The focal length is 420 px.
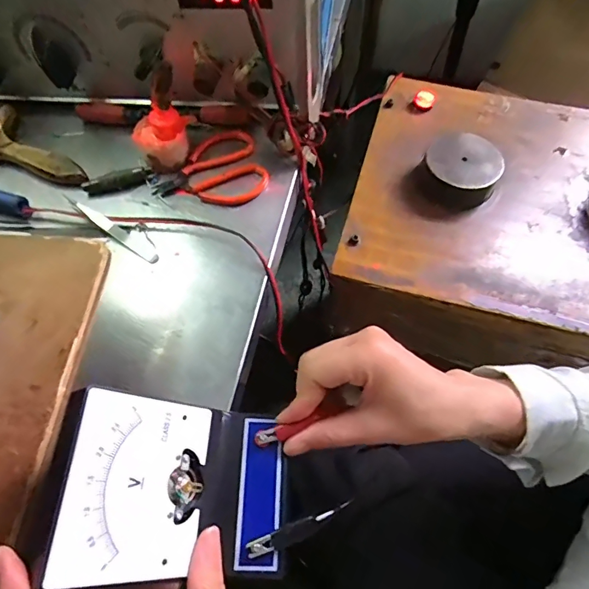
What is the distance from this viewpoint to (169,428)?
0.840ft

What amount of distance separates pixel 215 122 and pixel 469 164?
0.30 metres

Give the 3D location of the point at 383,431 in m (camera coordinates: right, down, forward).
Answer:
(0.055, 0.086, 0.265)

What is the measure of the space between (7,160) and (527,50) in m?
1.19

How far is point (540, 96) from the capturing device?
43.32 inches

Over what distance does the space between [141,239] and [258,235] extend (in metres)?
0.11

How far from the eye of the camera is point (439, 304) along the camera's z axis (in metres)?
0.48

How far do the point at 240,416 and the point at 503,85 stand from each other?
1.23 m

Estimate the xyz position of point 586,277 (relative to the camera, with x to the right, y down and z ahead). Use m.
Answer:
(0.331, -0.019, 0.481)

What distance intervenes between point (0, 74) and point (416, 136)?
0.50 m

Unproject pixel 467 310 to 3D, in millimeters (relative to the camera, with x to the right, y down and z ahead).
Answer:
(192, 18, 470)

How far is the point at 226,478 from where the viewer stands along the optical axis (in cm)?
27.1

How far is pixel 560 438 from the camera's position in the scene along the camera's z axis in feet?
1.00

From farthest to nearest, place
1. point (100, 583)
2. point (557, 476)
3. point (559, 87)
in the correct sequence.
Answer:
point (559, 87), point (557, 476), point (100, 583)

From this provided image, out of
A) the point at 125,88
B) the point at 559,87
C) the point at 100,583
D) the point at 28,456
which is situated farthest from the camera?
the point at 559,87

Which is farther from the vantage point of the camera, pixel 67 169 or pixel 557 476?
pixel 67 169

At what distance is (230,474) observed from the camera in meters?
0.27

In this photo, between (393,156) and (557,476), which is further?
(393,156)

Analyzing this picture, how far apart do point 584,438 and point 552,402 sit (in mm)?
38

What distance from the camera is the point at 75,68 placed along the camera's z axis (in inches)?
16.76

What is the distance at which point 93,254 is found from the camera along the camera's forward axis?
1.211 feet

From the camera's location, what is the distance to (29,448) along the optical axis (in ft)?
0.98
